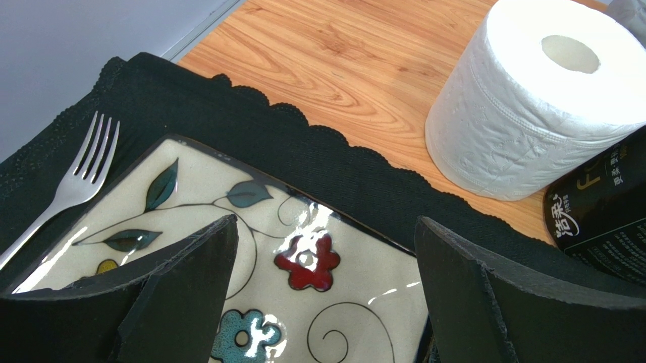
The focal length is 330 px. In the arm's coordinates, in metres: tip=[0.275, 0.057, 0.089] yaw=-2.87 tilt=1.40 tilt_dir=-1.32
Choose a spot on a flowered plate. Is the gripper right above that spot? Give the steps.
Flowered plate: pixel (326, 304)
Going straight down, the gripper lands at: (314, 264)
Gap right in the picture ≈ 0.008 m
Gap up in the picture ≈ -0.023 m
Picture right, in the arm's axes = (cos(yaw), sin(yaw)) = (cos(-2.87), sin(-2.87)) = (-0.963, -0.268)
Picture up, in the arm's axes = (-sin(yaw), cos(yaw)) = (0.268, -0.963)
Move = gap right · picture right + gap up · picture up = 0.008 · (-0.963, -0.268) + (-0.023) · (0.268, -0.963) = (-0.014, 0.020) m
Goal = tip + move = (0.275, 0.057) + (-0.014, 0.020) = (0.261, 0.077) m
Length of the move = √((-0.014)² + 0.020²) = 0.024 m
Lined up (within 0.02 m)? 0.024 ≥ 0.02, so no
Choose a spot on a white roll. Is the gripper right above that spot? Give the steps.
White roll: pixel (541, 100)
Going straight down, the gripper lands at: (314, 264)
Gap right in the picture ≈ 0.115 m
Gap up in the picture ≈ 0.071 m
Picture right, in the arm's axes = (cos(yaw), sin(yaw)) = (cos(-2.87), sin(-2.87)) = (-0.963, -0.268)
Picture up, in the arm's axes = (-sin(yaw), cos(yaw)) = (0.268, -0.963)
Move = gap right · picture right + gap up · picture up = 0.115 · (-0.963, -0.268) + 0.071 · (0.268, -0.963) = (-0.092, -0.099) m
Goal = tip + move = (0.275, 0.057) + (-0.092, -0.099) = (0.183, -0.042) m
Length of the move = √((-0.092)² + (-0.099)²) = 0.135 m
Lined up (within 0.02 m)? 0.135 ≥ 0.02, so no
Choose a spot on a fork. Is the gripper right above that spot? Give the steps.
Fork: pixel (82, 183)
Going straight down, the gripper lands at: (314, 264)
Gap right in the picture ≈ -0.157 m
Gap up in the picture ≈ 0.050 m
Picture right, in the arm's axes = (cos(yaw), sin(yaw)) = (cos(-2.87), sin(-2.87)) = (-0.963, -0.268)
Picture up, in the arm's axes = (-sin(yaw), cos(yaw)) = (0.268, -0.963)
Move = gap right · picture right + gap up · picture up = -0.157 · (-0.963, -0.268) + 0.050 · (0.268, -0.963) = (0.165, -0.006) m
Goal = tip + move = (0.275, 0.057) + (0.165, -0.006) = (0.440, 0.051) m
Length of the move = √(0.165² + (-0.006)²) = 0.165 m
Lined up (within 0.02 m)? 0.165 ≥ 0.02, so no
